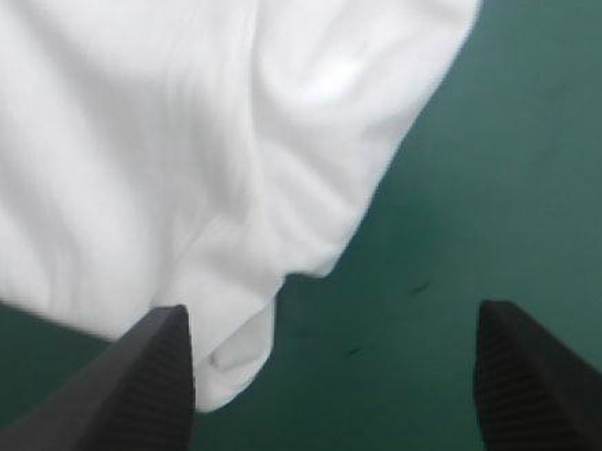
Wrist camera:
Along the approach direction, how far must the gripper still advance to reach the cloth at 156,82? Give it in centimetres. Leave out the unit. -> 12.3
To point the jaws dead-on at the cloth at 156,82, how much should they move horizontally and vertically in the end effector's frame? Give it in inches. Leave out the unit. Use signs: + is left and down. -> [2.2, -0.8]
